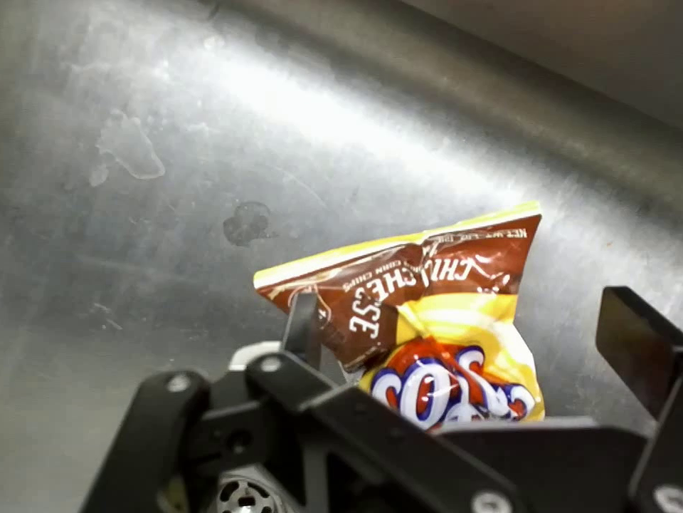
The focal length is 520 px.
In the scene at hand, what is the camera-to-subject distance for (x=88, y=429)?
267 millimetres

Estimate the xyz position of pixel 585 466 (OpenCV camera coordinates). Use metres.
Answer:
(0.041, 0.035, 0.086)

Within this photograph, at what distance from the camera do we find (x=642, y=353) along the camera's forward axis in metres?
0.133

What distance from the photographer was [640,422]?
0.251 m

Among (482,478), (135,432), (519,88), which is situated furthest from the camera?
(519,88)

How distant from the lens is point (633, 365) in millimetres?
138

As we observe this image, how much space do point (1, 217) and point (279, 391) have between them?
0.713ft

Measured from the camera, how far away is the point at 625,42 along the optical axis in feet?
0.616

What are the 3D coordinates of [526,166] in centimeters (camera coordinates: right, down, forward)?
(8.7, -4.2, 24.3)

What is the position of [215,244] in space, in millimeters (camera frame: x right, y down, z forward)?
(-61, -6, 256)

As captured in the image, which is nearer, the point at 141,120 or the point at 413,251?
the point at 413,251

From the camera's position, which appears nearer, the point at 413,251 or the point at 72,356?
the point at 413,251

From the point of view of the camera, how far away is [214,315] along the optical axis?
10.20 inches

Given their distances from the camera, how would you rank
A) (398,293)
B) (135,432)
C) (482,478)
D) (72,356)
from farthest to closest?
(72,356)
(398,293)
(135,432)
(482,478)

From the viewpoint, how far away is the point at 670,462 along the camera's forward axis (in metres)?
0.075

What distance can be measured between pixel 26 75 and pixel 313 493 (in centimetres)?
24.2

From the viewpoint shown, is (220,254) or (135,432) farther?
(220,254)

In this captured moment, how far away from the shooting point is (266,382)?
10.9 centimetres

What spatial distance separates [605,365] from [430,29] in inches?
7.04

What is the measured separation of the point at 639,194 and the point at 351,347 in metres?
0.152

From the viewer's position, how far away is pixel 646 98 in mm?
204

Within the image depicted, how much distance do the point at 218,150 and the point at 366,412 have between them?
0.616 feet

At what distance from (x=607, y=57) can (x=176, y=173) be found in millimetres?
193
